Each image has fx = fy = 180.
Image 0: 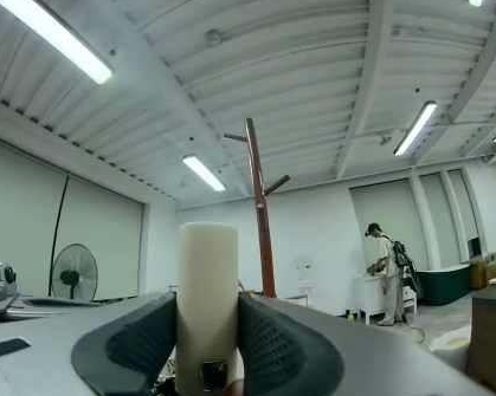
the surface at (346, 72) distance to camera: 2.4 metres
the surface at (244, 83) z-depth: 2.5 metres
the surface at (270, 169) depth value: 5.0 metres
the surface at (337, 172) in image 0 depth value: 5.3 metres
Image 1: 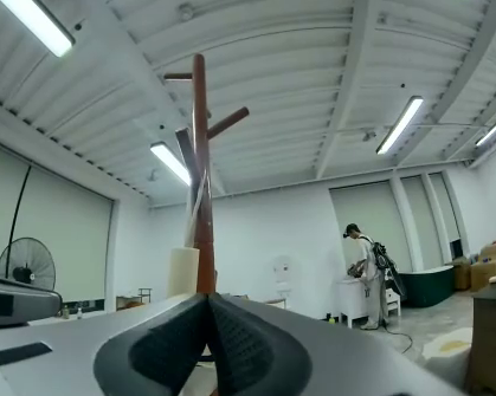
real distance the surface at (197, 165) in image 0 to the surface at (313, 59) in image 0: 2.6 metres
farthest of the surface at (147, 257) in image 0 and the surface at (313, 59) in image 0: the surface at (147, 257) in image 0
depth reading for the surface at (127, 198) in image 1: 4.7 metres
